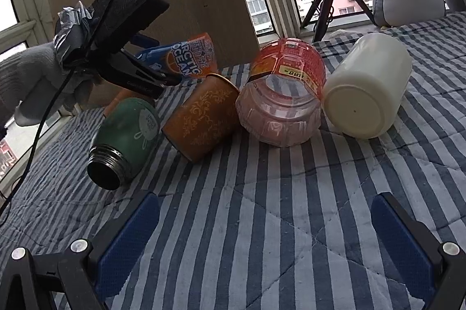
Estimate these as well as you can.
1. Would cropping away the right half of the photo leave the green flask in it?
yes
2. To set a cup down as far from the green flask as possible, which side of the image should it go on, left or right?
right
